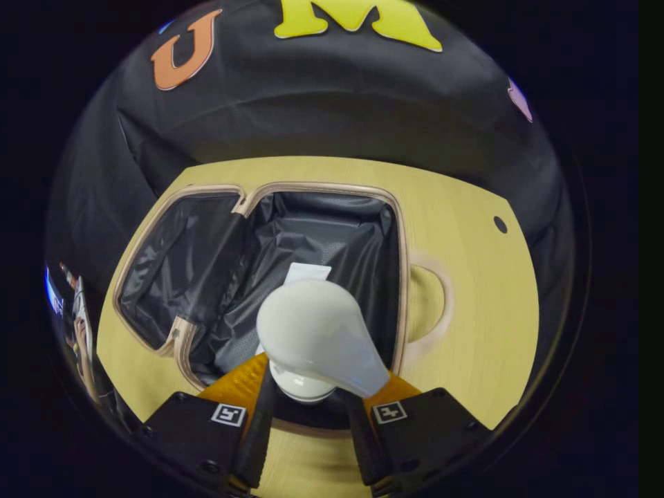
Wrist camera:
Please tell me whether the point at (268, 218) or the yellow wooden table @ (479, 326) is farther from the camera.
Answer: the point at (268, 218)
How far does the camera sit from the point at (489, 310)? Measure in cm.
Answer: 28.3 cm
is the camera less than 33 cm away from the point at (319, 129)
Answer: no
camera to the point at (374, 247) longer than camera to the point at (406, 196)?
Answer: no
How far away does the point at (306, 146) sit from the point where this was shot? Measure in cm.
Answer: 54.0 cm
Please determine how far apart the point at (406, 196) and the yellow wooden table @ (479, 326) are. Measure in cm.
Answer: 32.9 cm
